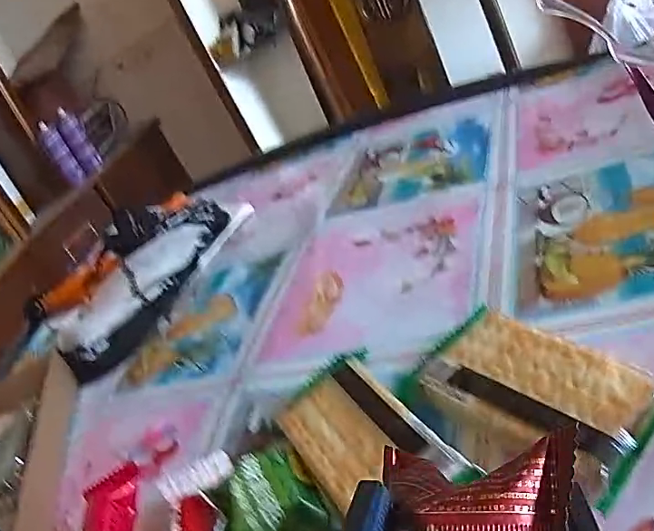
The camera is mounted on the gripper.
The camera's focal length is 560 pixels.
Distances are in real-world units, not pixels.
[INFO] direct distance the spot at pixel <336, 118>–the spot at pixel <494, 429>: 100.5 cm
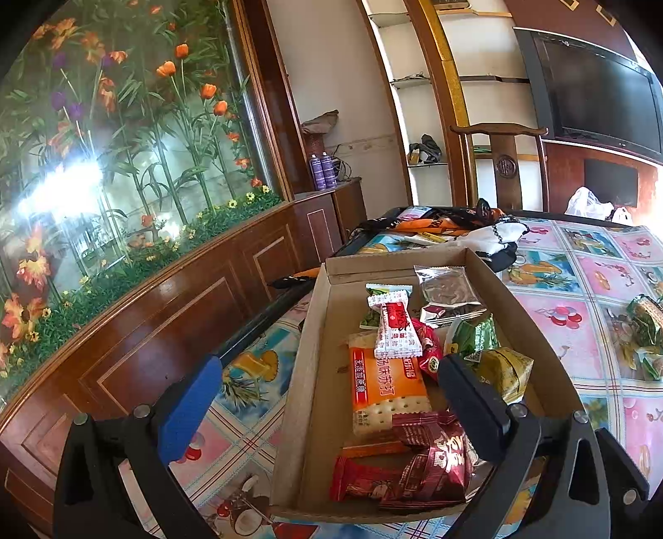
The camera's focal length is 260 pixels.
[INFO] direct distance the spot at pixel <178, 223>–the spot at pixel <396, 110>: 122.0 cm
